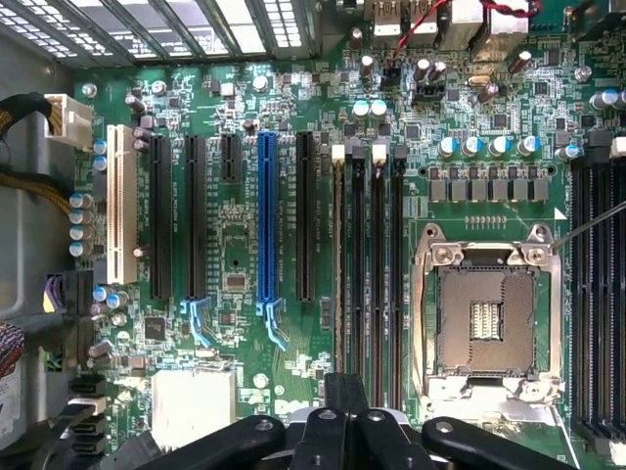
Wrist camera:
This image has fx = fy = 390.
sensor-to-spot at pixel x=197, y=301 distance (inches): 8.1
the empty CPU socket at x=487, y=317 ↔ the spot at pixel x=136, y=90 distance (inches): 9.2
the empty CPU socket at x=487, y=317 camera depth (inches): 8.0
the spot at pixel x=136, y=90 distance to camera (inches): 8.6
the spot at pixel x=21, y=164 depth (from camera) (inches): 7.7
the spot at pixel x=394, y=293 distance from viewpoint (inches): 8.1
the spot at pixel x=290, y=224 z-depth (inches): 8.4
